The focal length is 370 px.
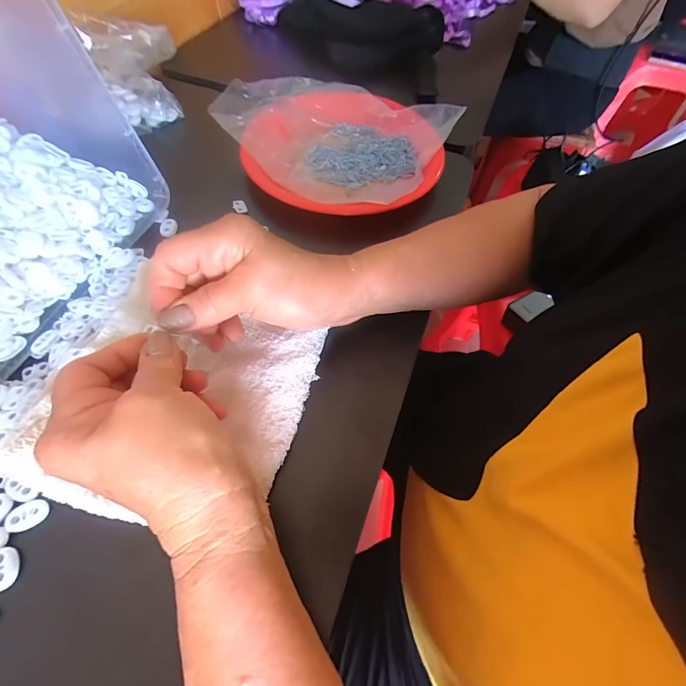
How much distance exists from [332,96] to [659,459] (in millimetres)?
531

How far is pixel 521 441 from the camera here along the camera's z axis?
0.742ft

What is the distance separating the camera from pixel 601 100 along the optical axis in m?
0.946

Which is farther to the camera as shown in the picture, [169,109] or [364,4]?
[364,4]

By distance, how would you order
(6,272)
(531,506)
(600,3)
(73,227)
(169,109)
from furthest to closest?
(600,3), (169,109), (73,227), (6,272), (531,506)

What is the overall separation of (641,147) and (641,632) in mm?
1765

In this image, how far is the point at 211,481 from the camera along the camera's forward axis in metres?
0.173

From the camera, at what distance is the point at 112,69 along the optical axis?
433 mm

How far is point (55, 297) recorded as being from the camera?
31.3 centimetres

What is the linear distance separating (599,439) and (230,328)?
0.229 metres

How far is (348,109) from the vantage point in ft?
1.585

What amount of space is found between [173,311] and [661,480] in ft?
0.856

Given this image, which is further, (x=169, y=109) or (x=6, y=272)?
(x=169, y=109)

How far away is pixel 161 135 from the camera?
475 millimetres

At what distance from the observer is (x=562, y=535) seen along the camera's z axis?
180mm

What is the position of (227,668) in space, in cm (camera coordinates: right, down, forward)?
(-4.6, 13.1, 15.6)

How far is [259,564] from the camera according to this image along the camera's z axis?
17.7 cm

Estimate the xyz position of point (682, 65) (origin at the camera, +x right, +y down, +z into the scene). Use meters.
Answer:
(1.275, -1.042, 1.298)

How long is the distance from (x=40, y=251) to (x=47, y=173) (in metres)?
0.083

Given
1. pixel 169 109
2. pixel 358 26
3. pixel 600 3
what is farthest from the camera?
pixel 600 3

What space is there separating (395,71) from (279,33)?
8.36 inches

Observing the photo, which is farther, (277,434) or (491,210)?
(491,210)

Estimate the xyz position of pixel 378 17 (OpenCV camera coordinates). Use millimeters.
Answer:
(59, -529, 576)
